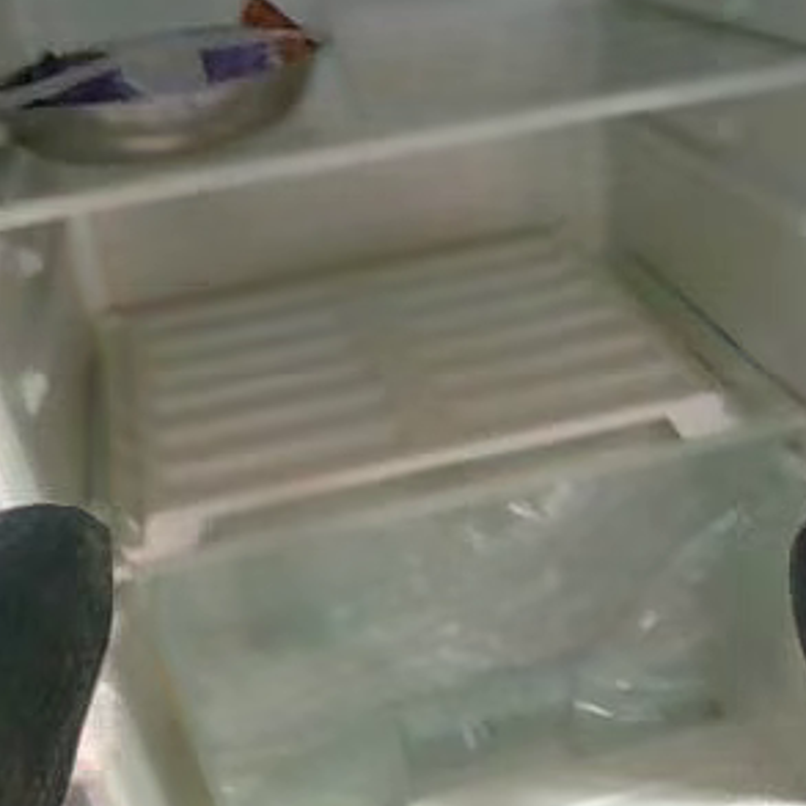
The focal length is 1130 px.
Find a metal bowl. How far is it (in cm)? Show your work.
Position in the image: (155, 89)
Edge pixels: (9, 132), (296, 99)
Size in the image = sqrt((296 - 9)**2 + (132 - 99)**2) = 289 px
Real size ~ 12.4 cm
Distance from the camera = focal length * real size / size in the image = 1130 * 12.4 / 289 = 48.5 cm
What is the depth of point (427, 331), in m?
0.672
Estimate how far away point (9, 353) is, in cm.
45.9
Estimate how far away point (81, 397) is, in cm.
60.7
